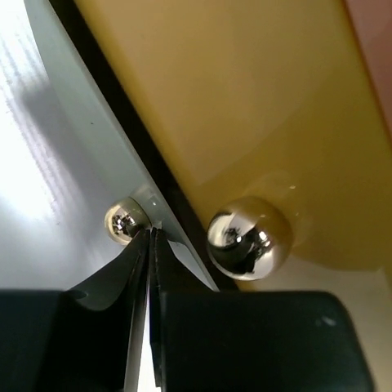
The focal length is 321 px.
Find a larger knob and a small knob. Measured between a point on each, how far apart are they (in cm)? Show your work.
Larger knob: pixel (249, 237), depth ≈ 8.8 cm
Small knob: pixel (124, 222), depth ≈ 14.9 cm
Gap in the image plane ≈ 4.2 cm
Depth gap = 14.9 - 8.8 = 6.1 cm
Distance = sqrt(gap in the image plane^2 + depth gap^2) = sqrt(4.2^2 + 6.1^2) = 7.4 cm
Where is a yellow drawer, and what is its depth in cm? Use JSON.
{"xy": [228, 90], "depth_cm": 8.5}
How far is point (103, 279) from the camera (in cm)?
8.7
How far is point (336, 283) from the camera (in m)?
0.094
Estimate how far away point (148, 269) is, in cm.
9.6
